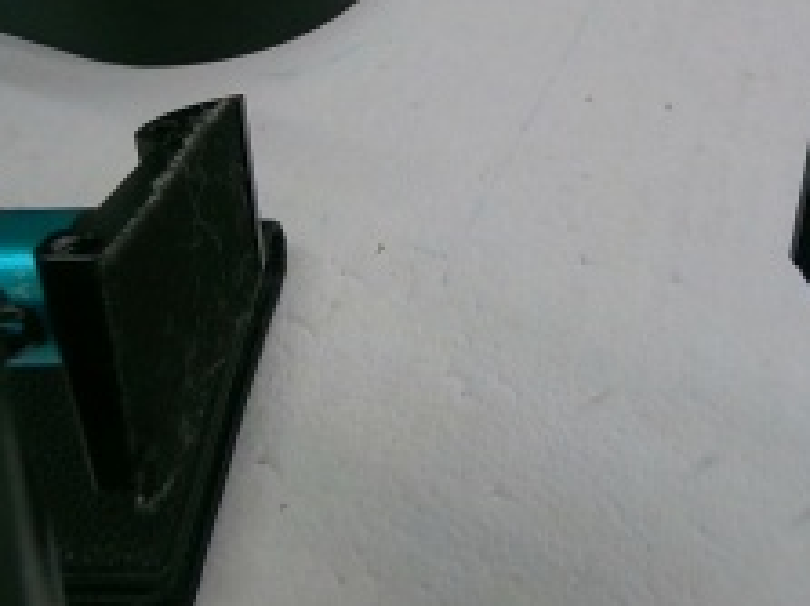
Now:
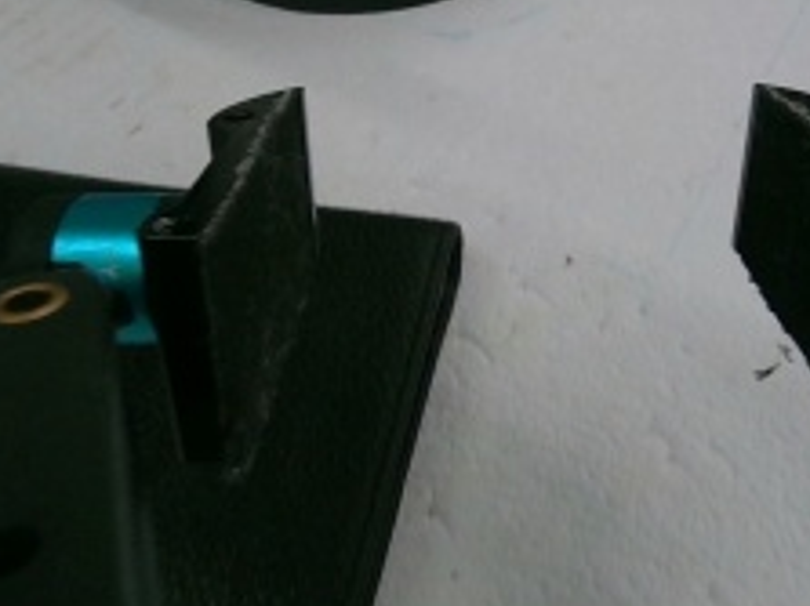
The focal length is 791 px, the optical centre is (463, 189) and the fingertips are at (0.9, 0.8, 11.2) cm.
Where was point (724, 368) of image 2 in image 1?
[512, 318]
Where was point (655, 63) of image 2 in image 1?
[456, 83]
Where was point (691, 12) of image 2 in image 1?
[488, 40]
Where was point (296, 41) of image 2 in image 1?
[139, 91]
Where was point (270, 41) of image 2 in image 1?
[115, 93]
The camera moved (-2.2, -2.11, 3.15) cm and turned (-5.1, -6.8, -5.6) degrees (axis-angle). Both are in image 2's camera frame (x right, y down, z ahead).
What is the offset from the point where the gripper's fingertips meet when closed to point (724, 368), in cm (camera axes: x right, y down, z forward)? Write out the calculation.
Match in image 1: (512, 318)
Lens distortion: small
With the camera's turn undone = (512, 318) rotated by (5.1, 6.8, 5.6) degrees = (597, 257)
Disparity in x = 597 - 724 = -127 px
Pixels from centre = 597 - 463 = 134 px
Depth = (focal length * move right - pixels from centre * move ahead) / disparity = (791 * (-2.2) - 134 * 3.15) / (-127) = (-1740.2 - 422.1) / (-127) = -2162.3 / (-127) = 17.0 cm
Right of the camera = (x - centre x) * depth / focal length = (724 - 463) * 17.0 / 791 = 5.6 cm
Down from the camera = (y - centre y) * depth / focal length = (368 - 189) * 17.0 / 791 = 3.8 cm
Offset = (right, down, depth) - fingertips = (5.6, 3.8, 17.0) - (0.9, 0.8, 11.2) = (4.7, 3.0, 5.8) cm
Between the fingers? no
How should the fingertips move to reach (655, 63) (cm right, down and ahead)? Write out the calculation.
Match in image 1: (456, 83)
Lens distortion: small
With the camera's turn undone = (456, 83) rotated by (5.1, 6.8, 5.6) degrees = (565, 14)
Disparity in x = 565 - 655 = -90 px
Pixels from centre = 565 - 463 = 102 px
Depth = (focal length * move right - pixels from centre * move ahead) / disparity = (791 * (-2.2) - 102 * 3.15) / (-90) = (-1740.2 - 321.3) / (-90) = -2061.5 / (-90) = 22.9 cm
Right of the camera = (x - centre x) * depth / focal length = (655 - 463) * 22.9 / 791 = 5.6 cm
Down from the camera = (y - centre y) * depth / focal length = (63 - 189) * 22.9 / 791 = -3.6 cm
Offset = (right, down, depth) - fingertips = (5.6, -3.6, 22.9) - (0.9, 0.8, 11.2) = (4.7, -4.4, 11.7) cm
Between the fingers? no
